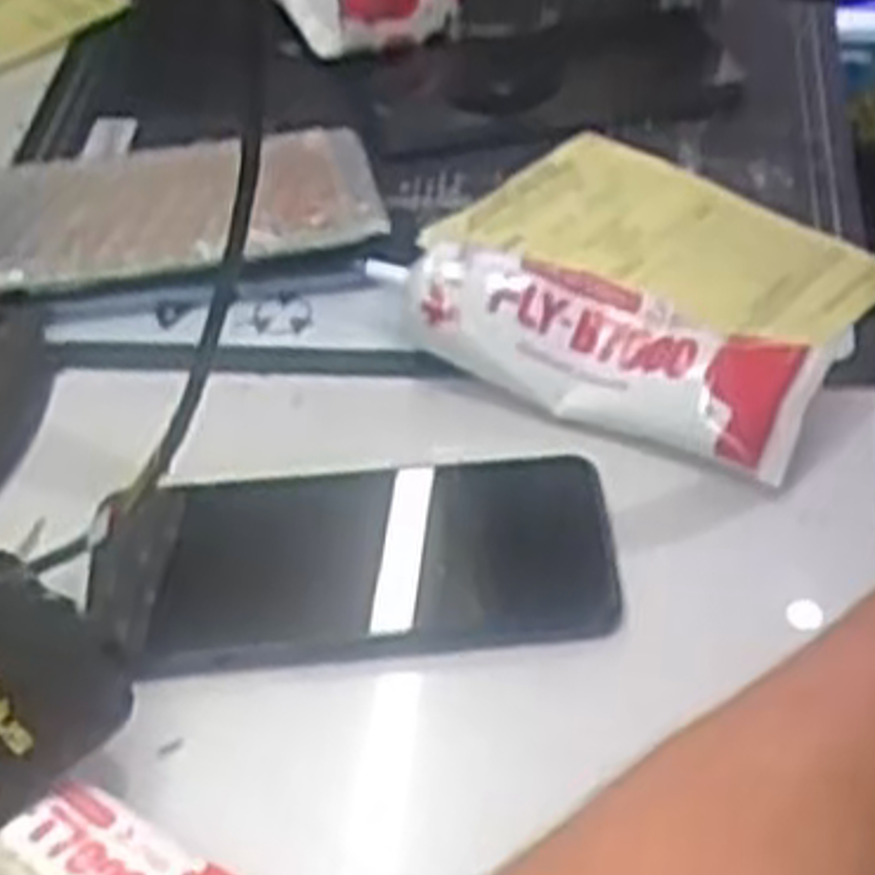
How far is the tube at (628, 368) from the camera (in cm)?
56.5
